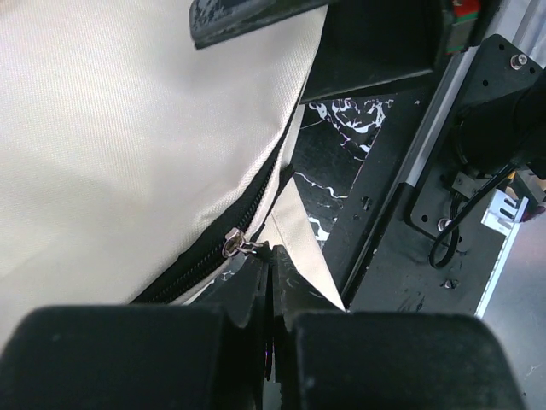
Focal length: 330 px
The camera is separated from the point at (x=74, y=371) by 3.0 centimeters.
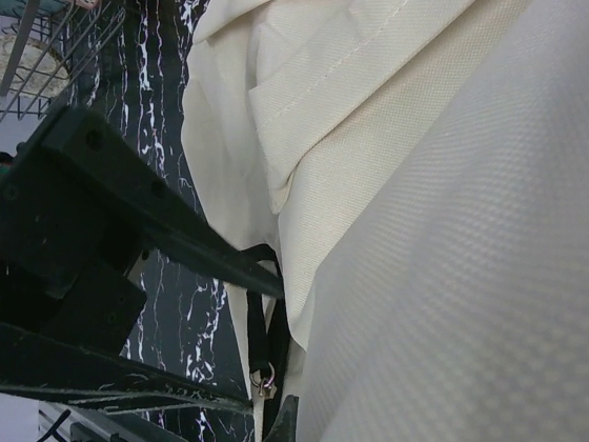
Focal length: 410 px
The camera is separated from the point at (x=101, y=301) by 16.3 centimeters.
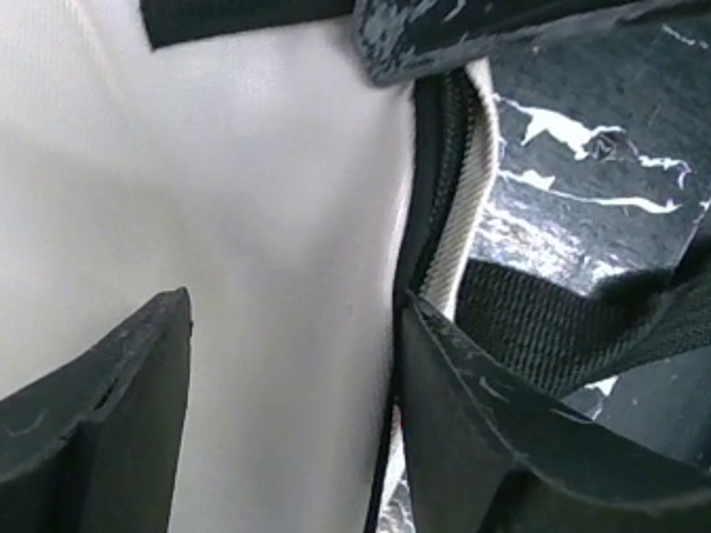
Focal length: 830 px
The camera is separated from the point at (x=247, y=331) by 17.1 centimeters.
